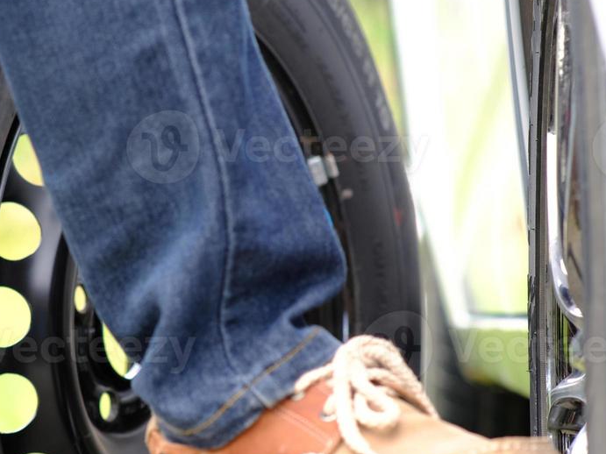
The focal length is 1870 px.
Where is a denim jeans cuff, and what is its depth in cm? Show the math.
Pixel: (259, 393)
Edge pixels: (188, 444), (335, 337)
Span in the image = sqrt((335 - 188)^2 + (444 - 337)^2) = 182 px
Actual span: about 12.4 cm
Distance = focal length * actual span / span in the image = 1870 * 12.4 / 182 = 127.4 cm
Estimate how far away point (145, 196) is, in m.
1.244
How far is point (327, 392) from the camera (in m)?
1.278
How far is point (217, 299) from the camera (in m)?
1.240
